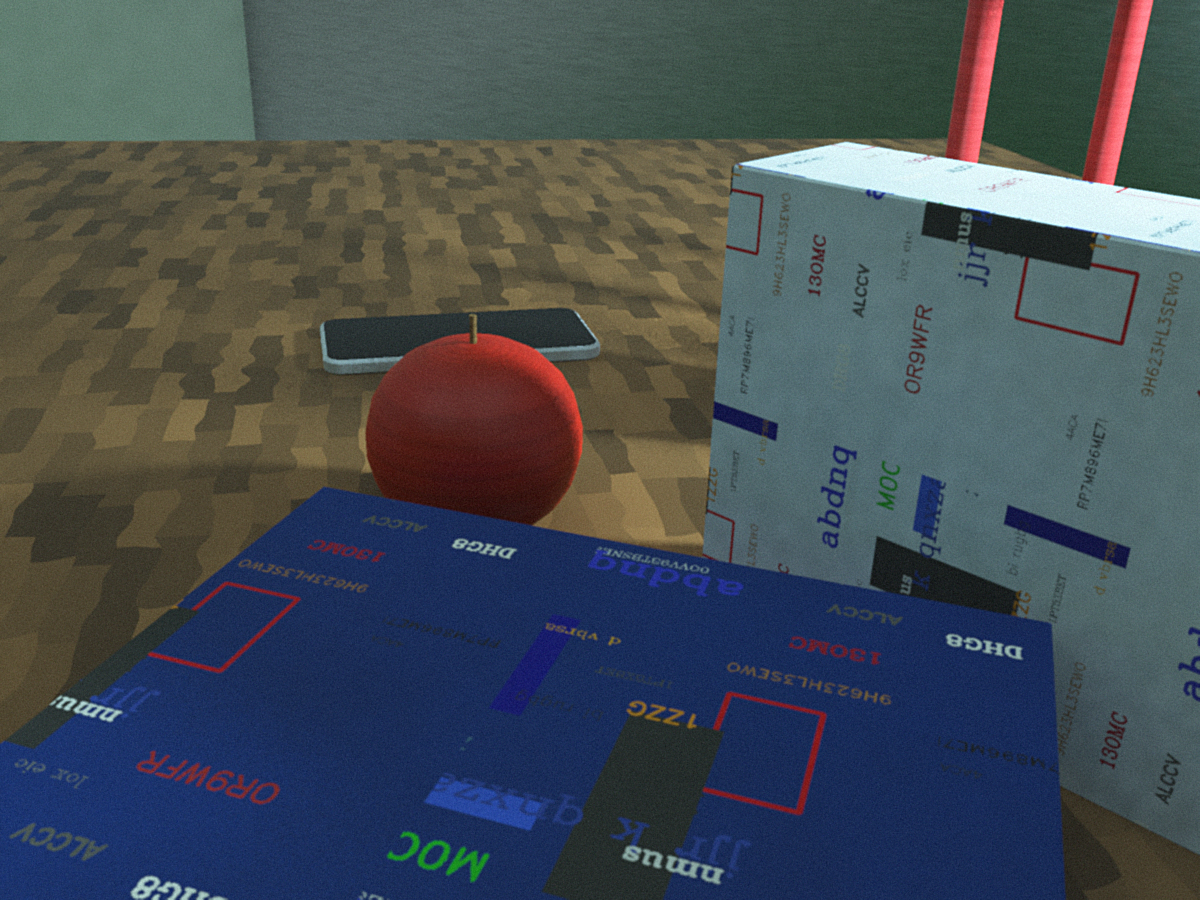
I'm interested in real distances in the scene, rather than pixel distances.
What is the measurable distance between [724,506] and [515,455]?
0.07 m

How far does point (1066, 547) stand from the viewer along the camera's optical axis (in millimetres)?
288

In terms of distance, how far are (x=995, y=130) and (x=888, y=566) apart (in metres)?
2.55

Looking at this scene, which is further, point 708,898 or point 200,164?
point 200,164

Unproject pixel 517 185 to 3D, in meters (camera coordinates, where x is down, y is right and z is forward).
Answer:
(-0.228, -0.071, 0.990)

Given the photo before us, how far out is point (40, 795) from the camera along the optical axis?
0.22 metres

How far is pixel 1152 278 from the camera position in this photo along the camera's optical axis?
0.26m

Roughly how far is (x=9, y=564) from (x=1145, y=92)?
101.59 inches

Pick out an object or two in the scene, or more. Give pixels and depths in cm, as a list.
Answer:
- phone (407,332): 60.8 cm

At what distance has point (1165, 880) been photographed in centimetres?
28.0

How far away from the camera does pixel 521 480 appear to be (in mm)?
389

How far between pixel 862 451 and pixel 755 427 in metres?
0.04

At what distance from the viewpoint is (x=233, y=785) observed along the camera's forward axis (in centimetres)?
22.4

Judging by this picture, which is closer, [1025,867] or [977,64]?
[1025,867]

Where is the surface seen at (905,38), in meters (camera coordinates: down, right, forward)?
(-0.953, 0.708, 2.655)

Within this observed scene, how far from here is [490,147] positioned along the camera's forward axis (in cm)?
115.1

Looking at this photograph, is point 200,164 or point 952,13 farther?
point 952,13

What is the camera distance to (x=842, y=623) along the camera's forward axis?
0.926 feet
